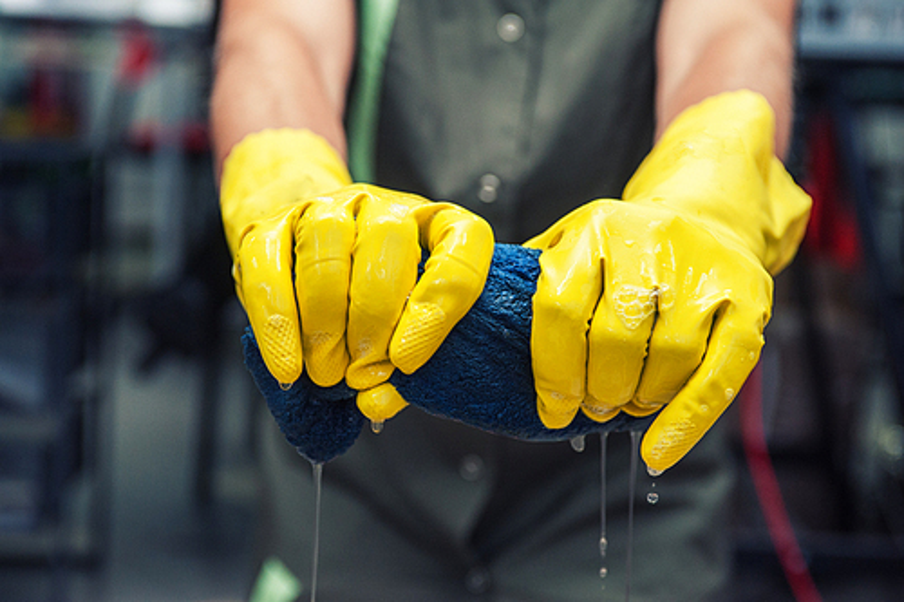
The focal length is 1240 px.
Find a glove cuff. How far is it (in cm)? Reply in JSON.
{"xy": [727, 176], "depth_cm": 92.2}
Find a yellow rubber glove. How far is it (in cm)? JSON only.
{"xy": [668, 279], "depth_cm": 81.2}
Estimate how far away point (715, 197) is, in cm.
90.4
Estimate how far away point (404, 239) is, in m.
0.802
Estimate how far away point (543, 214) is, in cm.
122.0
